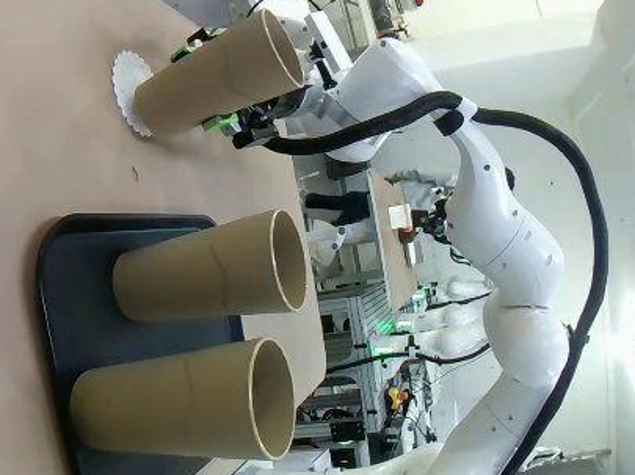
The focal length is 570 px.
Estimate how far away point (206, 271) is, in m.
0.447
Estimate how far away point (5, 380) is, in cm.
37.2
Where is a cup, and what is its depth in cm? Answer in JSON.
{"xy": [217, 402], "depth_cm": 36.3}
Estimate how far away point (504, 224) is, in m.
0.615
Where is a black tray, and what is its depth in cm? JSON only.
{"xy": [88, 334], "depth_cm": 45.8}
